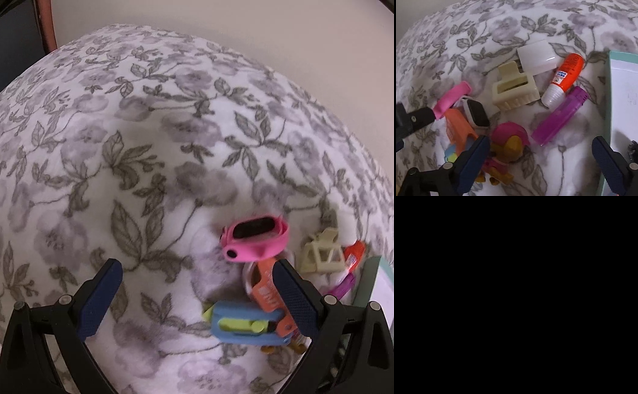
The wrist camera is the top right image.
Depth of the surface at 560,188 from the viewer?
Roughly 12.4 centimetres.
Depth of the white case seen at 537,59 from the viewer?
Roughly 16.5 centimetres.
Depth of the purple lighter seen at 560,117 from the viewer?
Roughly 14.7 centimetres.
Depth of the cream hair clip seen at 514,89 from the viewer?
Roughly 15.3 centimetres.
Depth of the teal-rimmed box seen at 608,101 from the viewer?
Roughly 12.2 centimetres.
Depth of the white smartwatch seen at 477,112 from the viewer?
Roughly 16.8 centimetres.
